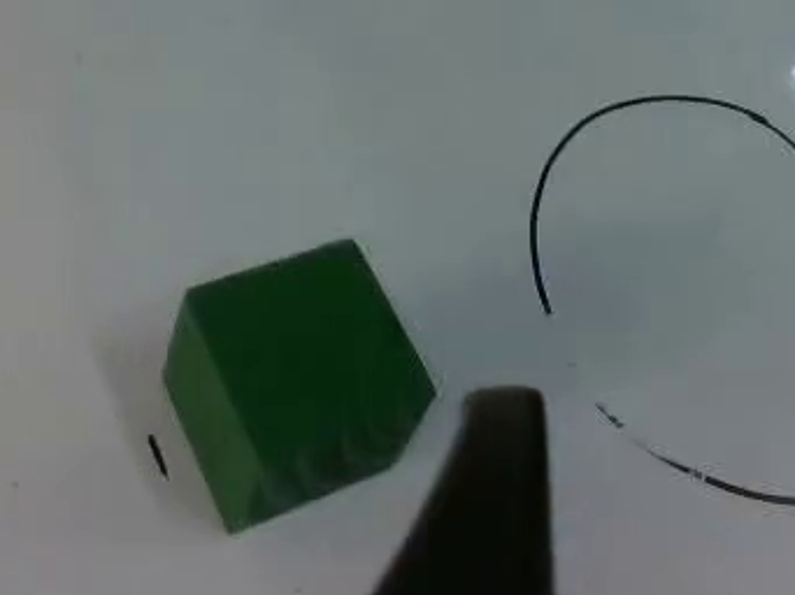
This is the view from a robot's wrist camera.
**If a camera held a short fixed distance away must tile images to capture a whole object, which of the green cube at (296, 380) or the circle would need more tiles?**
the circle

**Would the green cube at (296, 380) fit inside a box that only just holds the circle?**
yes

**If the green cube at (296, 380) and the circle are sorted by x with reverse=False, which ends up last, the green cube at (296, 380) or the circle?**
the circle

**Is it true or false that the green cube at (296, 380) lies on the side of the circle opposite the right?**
true

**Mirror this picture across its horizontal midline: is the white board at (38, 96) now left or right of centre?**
left

